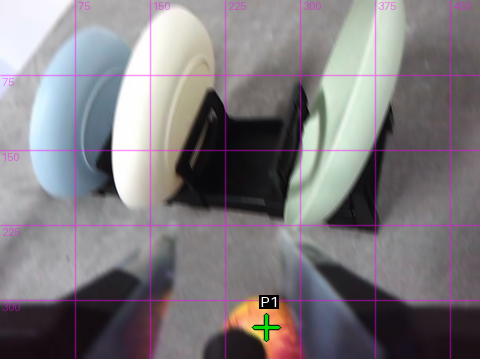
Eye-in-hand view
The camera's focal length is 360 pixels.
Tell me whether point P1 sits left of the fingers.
no
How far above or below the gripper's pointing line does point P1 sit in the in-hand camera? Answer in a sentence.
I'd say 12.1 cm down.
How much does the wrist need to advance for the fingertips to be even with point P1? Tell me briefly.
Close to 7.6 cm.
